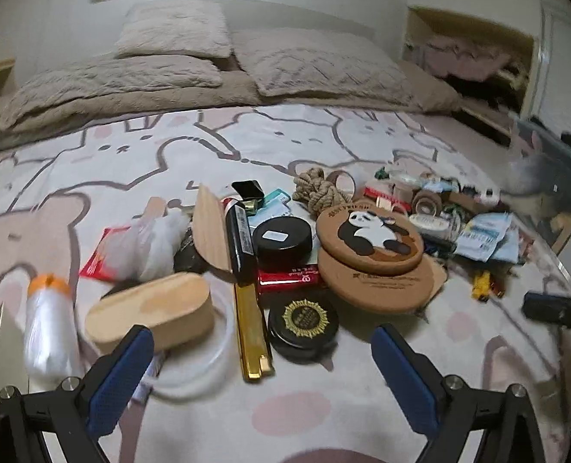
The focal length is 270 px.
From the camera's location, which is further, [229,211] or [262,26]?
[262,26]

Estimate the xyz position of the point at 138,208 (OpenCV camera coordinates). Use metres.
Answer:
(-0.168, -0.029, 0.272)

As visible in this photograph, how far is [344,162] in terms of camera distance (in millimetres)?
430

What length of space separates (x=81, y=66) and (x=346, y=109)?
2.619ft

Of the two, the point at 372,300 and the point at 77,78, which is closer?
the point at 372,300

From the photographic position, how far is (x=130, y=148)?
1.286 feet

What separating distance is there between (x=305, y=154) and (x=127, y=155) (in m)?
0.301

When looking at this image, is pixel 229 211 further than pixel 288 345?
Yes

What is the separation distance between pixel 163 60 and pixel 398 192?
718 millimetres

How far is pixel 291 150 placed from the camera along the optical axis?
16.98 inches

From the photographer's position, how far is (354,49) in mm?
836

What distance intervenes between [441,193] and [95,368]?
39.3cm

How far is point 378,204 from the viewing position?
0.297 m

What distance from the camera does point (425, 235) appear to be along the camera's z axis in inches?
10.26

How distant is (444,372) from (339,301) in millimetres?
106

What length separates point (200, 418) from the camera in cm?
11.9

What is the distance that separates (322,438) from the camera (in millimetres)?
118

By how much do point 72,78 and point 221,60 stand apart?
0.479 meters

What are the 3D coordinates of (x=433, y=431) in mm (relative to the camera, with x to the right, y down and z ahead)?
(47, 58, 53)

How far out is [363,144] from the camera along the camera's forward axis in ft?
1.686

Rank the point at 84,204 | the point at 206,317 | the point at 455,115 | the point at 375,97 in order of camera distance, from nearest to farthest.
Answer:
the point at 206,317, the point at 84,204, the point at 375,97, the point at 455,115

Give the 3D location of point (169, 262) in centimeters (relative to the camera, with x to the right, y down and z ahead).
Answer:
(-8.3, 2.1, 17.6)

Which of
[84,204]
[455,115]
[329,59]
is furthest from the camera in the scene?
[455,115]
